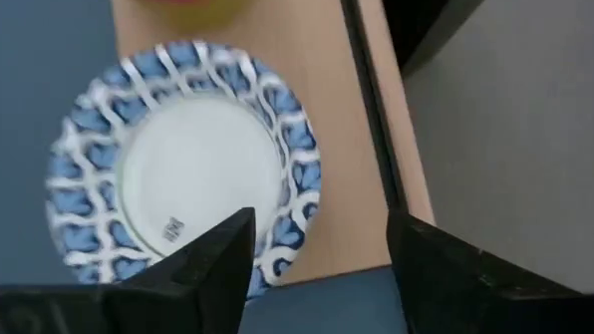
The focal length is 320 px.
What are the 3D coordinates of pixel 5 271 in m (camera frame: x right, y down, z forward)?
(-0.280, 0.100, 0.303)

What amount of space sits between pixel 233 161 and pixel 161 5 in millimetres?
150

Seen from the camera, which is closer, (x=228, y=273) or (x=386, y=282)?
(x=228, y=273)

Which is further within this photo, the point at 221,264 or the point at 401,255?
the point at 401,255

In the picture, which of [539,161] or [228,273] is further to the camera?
[539,161]

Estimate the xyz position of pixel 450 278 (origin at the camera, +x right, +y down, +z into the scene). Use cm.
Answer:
(3.3, 2.4, 7.0)

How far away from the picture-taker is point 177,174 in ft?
0.79

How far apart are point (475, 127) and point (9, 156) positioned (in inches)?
46.80

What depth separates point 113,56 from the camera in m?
0.32

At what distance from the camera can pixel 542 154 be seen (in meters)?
1.07

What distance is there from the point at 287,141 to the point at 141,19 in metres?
0.18

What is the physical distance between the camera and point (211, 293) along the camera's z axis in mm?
65

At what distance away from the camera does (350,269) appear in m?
0.25

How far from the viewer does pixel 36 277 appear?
11.89 inches

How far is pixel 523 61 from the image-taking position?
3.636ft

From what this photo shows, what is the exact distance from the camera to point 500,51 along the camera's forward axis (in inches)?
43.90

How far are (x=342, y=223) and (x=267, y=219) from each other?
0.06 meters

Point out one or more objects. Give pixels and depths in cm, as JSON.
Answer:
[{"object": "top bowl", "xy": [185, 166], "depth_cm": 24.2}]
